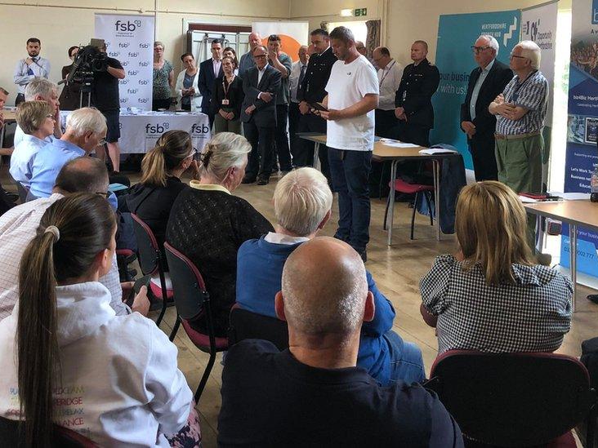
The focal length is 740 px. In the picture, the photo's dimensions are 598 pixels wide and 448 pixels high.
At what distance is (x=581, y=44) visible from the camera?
5.45m

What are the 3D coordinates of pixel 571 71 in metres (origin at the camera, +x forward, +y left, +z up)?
(5.58, -2.04, 1.14)

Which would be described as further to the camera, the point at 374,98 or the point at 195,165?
the point at 374,98

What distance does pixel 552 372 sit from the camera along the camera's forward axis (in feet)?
6.53

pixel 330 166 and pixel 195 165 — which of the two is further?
pixel 330 166

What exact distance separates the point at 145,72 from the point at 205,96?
2.68 feet

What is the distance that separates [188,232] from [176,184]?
0.77 metres

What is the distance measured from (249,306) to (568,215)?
227 cm

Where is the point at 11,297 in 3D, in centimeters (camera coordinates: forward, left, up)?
(200, 79, -20)

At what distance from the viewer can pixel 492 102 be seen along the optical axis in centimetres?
617

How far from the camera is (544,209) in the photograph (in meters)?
4.12

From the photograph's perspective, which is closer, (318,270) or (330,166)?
(318,270)

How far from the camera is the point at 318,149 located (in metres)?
7.69

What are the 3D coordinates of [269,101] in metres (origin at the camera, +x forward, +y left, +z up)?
(8.73, 0.35, 1.45)

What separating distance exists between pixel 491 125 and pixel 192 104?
18.4 ft

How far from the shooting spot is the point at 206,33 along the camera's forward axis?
12442 mm

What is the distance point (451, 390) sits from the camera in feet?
6.65

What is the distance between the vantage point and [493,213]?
7.52 feet

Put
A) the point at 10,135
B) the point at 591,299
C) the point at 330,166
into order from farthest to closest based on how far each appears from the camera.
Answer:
1. the point at 10,135
2. the point at 330,166
3. the point at 591,299

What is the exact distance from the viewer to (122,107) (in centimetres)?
942

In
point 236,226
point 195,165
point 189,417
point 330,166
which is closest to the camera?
point 189,417

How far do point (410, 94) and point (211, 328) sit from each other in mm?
5975

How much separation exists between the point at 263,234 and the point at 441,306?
0.82 meters
